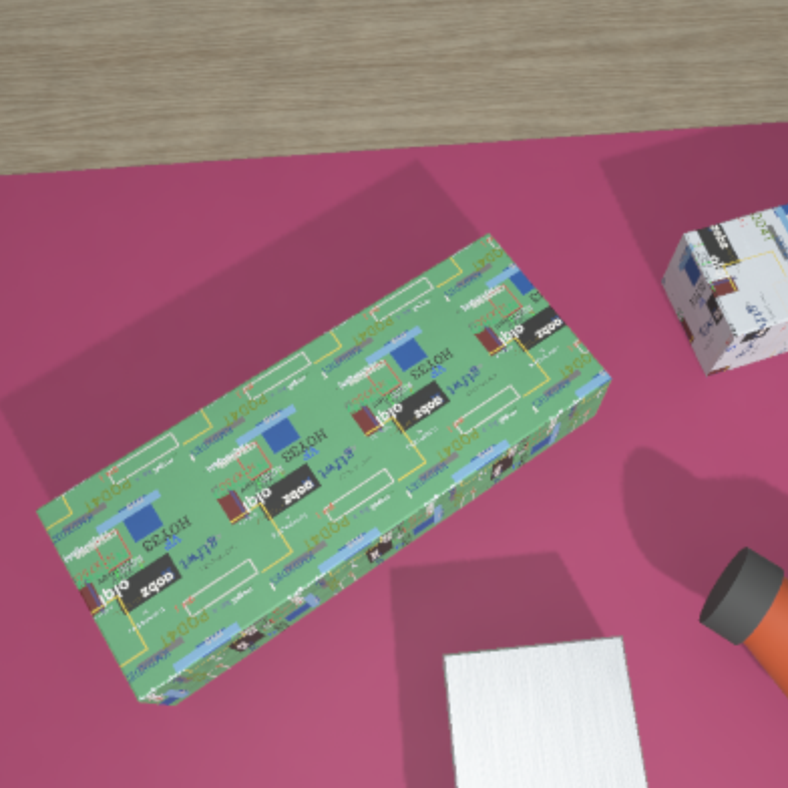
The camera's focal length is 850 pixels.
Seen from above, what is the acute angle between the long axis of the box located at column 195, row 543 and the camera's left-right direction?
34°
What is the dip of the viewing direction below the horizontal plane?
68°
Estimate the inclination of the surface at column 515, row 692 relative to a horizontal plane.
0°
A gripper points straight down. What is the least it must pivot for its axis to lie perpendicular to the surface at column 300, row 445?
0°
